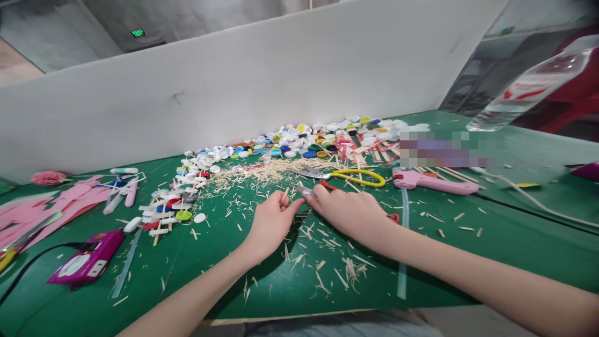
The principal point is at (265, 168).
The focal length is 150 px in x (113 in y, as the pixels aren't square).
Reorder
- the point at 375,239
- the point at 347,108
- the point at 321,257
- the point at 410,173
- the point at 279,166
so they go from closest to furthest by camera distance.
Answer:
1. the point at 375,239
2. the point at 321,257
3. the point at 410,173
4. the point at 279,166
5. the point at 347,108

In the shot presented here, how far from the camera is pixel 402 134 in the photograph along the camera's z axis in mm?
635

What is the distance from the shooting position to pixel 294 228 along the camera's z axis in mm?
268

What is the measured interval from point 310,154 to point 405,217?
284mm

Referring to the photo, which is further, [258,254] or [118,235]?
[118,235]

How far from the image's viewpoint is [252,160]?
1.659 ft

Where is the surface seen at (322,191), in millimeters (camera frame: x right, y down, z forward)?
(99, 54, 257)

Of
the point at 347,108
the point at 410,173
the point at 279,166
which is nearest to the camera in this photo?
the point at 410,173

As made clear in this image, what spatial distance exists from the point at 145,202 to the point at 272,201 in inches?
15.93

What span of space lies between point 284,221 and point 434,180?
30.8cm

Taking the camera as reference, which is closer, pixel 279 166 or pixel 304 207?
pixel 304 207

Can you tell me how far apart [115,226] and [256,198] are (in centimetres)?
35.6

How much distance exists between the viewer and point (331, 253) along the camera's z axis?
8.78 inches

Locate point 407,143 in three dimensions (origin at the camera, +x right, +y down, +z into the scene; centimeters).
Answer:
(57.7, -13.1, 59.7)

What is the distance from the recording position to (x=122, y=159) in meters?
0.675

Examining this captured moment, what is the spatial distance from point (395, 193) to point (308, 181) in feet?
0.559

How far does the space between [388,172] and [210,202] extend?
1.437 feet

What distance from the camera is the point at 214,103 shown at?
567 mm

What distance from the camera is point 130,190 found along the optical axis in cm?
45.0

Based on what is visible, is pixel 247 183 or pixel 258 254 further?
pixel 247 183

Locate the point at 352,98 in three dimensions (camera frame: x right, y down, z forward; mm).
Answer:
(329, -351, 559)

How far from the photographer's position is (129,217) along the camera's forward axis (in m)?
0.387

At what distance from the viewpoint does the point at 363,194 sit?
224mm
